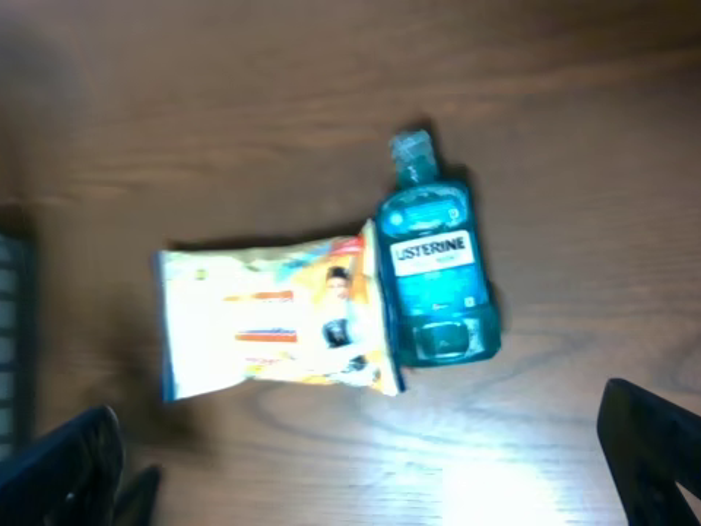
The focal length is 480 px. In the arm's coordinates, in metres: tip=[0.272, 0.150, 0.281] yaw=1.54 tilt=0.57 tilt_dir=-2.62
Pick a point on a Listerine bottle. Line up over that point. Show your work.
Listerine bottle: at (444, 326)
Where the gripper would land: (461, 326)
Offset right in the picture ~ -0.012 m
Offset up in the picture ~ 0.001 m
Picture right, in the arm's axes = (cos(yaw), sin(yaw)) = (cos(1.54), sin(1.54)) = (0.031, 1.000)
Picture up, in the arm's axes = (-sin(yaw), cos(yaw)) = (-1.000, 0.031)
Move = offset right * picture right + offset up * picture up = -0.012 * (0.031, 1.000) + 0.001 * (-1.000, 0.031) = (-0.001, -0.012) m
New position = tip + move = (0.272, 0.150) + (-0.001, -0.012) = (0.271, 0.138) m
Length of the move = sqrt((-0.001)**2 + (-0.012)**2) = 0.012 m
Lined up to begin with (within 0.02 m)? 0.012 < 0.02, so yes
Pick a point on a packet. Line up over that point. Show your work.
Packet: at (272, 309)
Where the gripper would land: (461, 326)
Offset right in the picture ~ -0.143 m
Offset up in the picture ~ 0.011 m
Picture right, in the arm's axes = (cos(yaw), sin(yaw)) = (cos(1.54), sin(1.54)) = (0.031, 1.000)
Picture up, in the arm's axes = (-sin(yaw), cos(yaw)) = (-1.000, 0.031)
Move = offset right * picture right + offset up * picture up = -0.143 * (0.031, 1.000) + 0.011 * (-1.000, 0.031) = (-0.015, -0.143) m
New position = tip + move = (0.272, 0.150) + (-0.015, -0.143) = (0.257, 0.007) m
Length of the move = sqrt((-0.015)**2 + (-0.143)**2) = 0.144 m
Lined up to begin with (within 0.02 m)? 0.144 >= 0.02, so no
